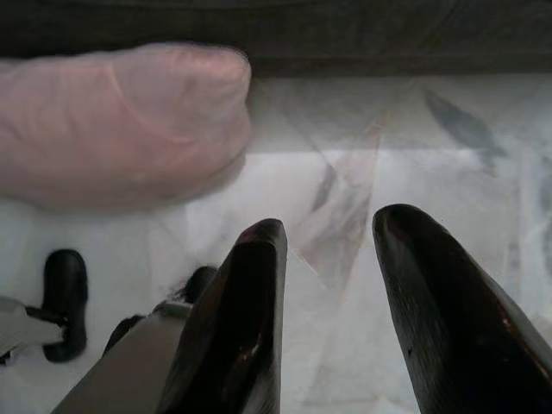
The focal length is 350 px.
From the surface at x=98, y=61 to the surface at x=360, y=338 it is 64.7 cm.
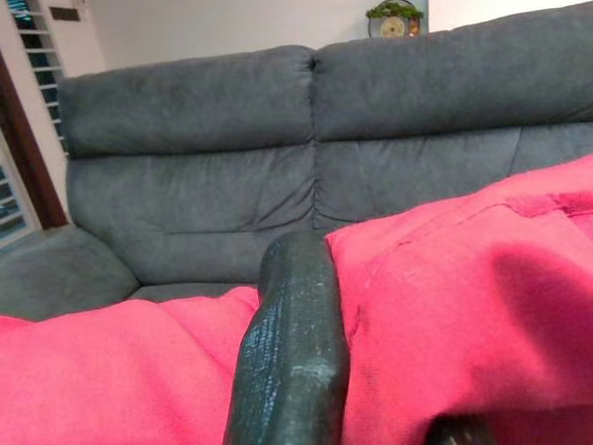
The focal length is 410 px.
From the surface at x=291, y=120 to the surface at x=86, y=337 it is 85.9 cm.
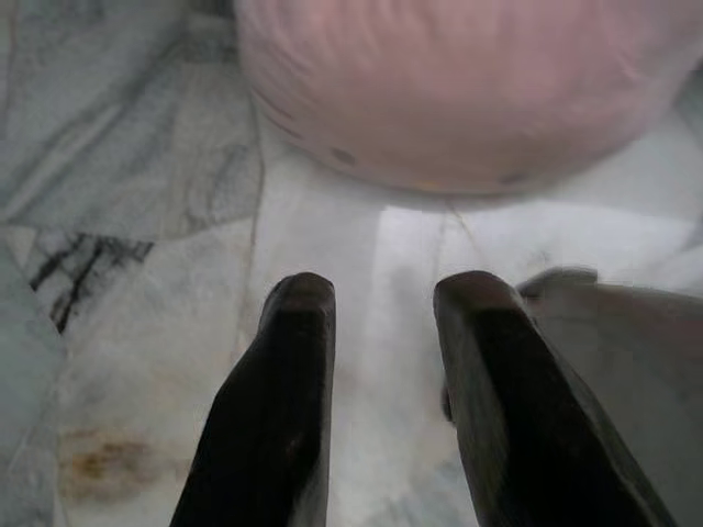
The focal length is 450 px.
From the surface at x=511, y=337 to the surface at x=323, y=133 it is 39.1 cm.
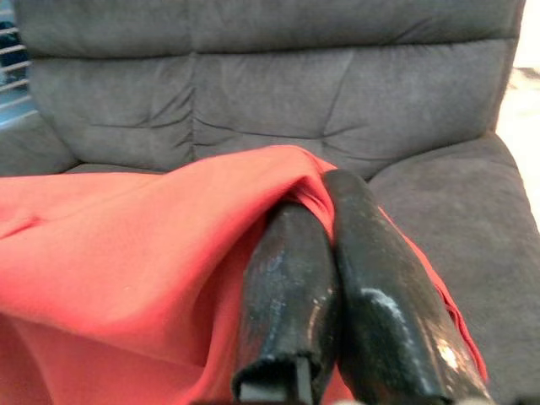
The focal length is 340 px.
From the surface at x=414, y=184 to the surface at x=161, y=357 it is 60.3 cm.
